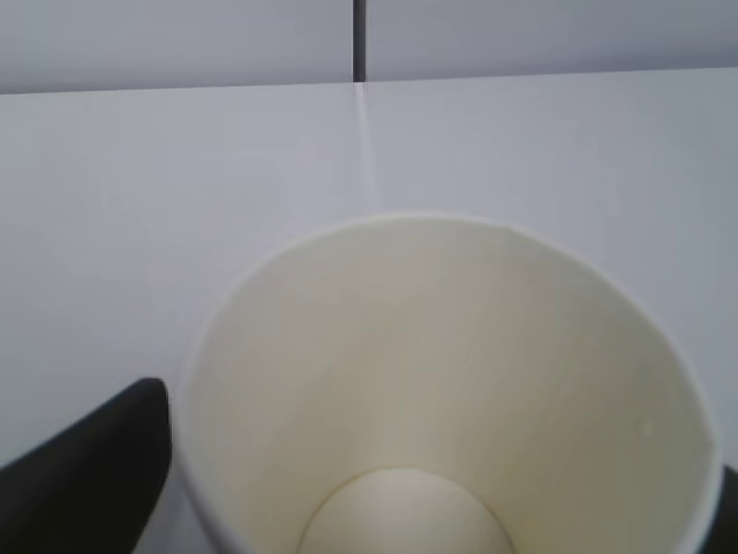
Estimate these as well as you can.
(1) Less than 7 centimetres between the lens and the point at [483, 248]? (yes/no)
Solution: No
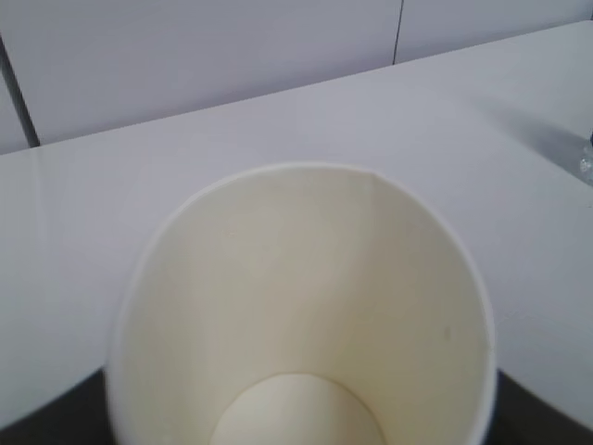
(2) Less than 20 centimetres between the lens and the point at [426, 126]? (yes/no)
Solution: No
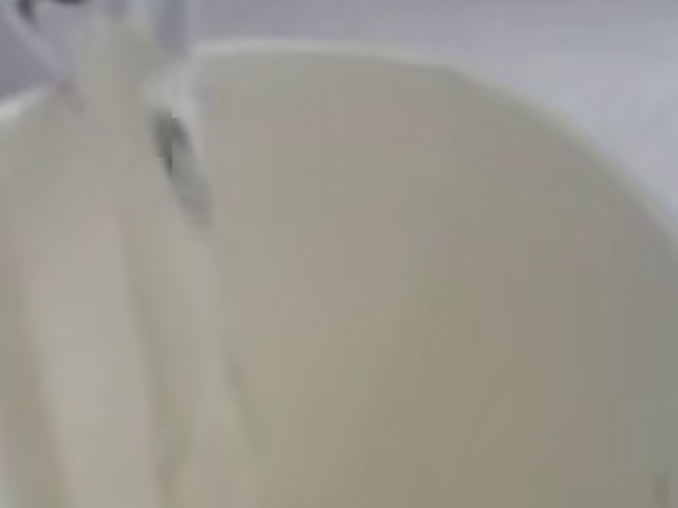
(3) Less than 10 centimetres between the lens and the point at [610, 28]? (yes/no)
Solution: No
